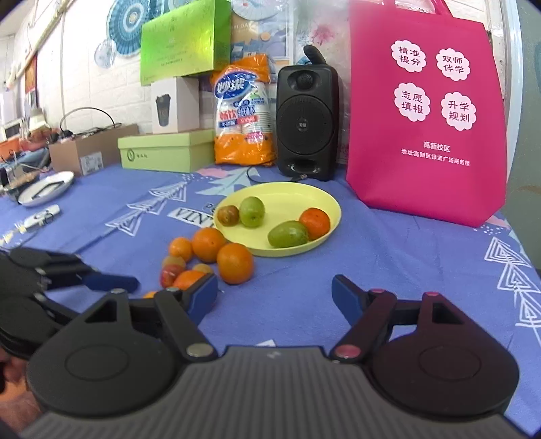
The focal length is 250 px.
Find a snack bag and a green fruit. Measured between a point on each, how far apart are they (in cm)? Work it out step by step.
Snack bag: pixel (243, 125), depth: about 54.7 cm
Green fruit: pixel (290, 233), depth: about 29.1 cm
Difference in the image plane: about 24.4 cm
Depth difference = 54.7 - 29.1 = 25.6 cm
Distance = sqrt(difference in the image plane^2 + depth difference^2) = sqrt(24.4^2 + 25.6^2) = 35.4 cm
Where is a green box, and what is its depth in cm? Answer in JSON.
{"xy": [188, 151], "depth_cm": 53.3}
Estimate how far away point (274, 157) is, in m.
0.573
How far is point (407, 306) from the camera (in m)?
0.081
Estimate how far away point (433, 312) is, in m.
0.074
